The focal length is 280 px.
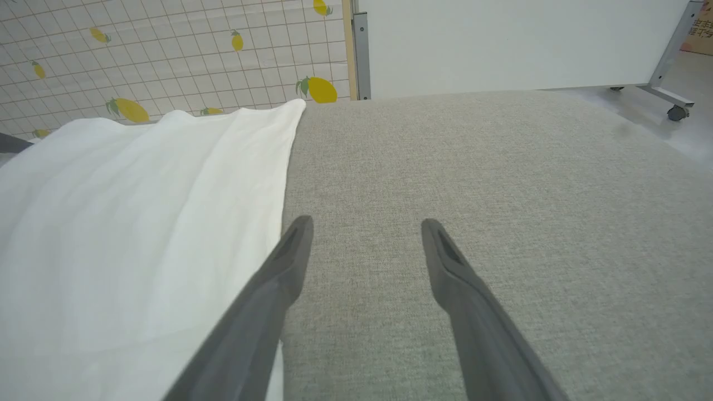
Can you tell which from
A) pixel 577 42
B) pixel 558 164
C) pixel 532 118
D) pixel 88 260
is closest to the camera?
pixel 88 260

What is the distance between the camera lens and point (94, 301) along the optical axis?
0.14m

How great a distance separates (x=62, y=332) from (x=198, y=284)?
7.1 centimetres

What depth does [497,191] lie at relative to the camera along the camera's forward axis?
0.628 feet

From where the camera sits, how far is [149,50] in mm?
726

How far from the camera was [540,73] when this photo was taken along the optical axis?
0.99 metres

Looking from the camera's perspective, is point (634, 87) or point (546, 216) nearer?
point (546, 216)

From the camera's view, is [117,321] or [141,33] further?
[141,33]

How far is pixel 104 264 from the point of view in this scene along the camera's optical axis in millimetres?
163

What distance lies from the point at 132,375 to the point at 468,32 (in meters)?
1.10

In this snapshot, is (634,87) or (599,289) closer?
(599,289)

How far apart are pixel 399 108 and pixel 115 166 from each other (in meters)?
0.29

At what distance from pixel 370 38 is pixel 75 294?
3.174 ft

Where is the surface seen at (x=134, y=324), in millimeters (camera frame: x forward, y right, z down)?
(135, -112, 63)

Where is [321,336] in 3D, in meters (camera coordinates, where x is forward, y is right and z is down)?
(0.126, -0.016, 0.063)

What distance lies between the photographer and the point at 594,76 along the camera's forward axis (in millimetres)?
1000

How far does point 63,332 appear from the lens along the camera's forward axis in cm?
13.4

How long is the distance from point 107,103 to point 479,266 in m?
1.12

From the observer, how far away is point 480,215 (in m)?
0.17

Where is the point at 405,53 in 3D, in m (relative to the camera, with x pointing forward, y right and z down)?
(0.926, 0.166, -0.499)

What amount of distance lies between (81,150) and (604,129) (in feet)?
1.77

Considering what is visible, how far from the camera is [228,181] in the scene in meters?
0.21

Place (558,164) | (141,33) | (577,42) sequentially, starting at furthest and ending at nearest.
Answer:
(577,42) > (141,33) > (558,164)
